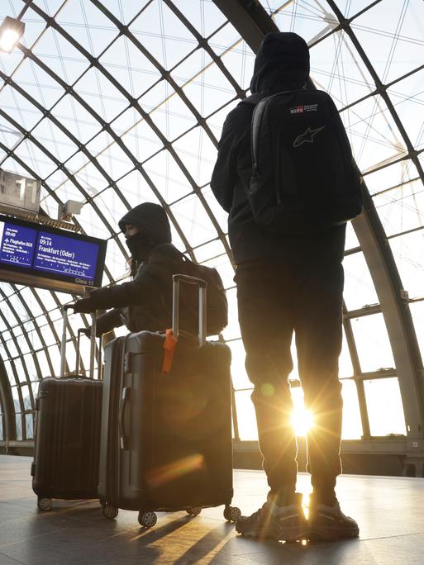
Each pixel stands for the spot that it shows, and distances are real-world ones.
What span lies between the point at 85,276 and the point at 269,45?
31.2 feet

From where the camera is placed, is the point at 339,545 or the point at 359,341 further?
the point at 359,341

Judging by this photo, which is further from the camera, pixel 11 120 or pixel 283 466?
pixel 11 120

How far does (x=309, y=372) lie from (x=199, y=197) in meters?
18.2

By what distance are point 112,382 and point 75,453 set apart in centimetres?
108

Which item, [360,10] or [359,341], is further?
[359,341]

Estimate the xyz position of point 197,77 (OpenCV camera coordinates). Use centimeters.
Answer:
(-45, -656, 1827)

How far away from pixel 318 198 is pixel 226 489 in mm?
1692

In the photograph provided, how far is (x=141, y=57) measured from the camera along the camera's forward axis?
18.8 m

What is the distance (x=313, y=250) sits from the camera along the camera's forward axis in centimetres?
269

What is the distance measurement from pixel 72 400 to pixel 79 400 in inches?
2.0

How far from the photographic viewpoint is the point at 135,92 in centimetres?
1978

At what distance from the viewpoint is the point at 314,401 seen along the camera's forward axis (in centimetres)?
261

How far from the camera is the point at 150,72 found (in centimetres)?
1906

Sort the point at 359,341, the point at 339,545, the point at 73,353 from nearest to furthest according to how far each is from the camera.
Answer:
the point at 339,545
the point at 359,341
the point at 73,353

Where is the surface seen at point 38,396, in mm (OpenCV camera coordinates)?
(-1254, 821, 4133)

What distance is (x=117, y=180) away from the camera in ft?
75.8

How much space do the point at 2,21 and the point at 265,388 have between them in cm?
1936

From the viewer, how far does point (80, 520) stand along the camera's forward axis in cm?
322

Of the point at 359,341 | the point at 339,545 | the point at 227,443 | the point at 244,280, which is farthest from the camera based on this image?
the point at 359,341

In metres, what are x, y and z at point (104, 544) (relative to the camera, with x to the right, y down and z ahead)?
(-0.45, 1.10, 2.40)

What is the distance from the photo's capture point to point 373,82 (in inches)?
599

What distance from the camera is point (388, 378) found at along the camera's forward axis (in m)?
17.6
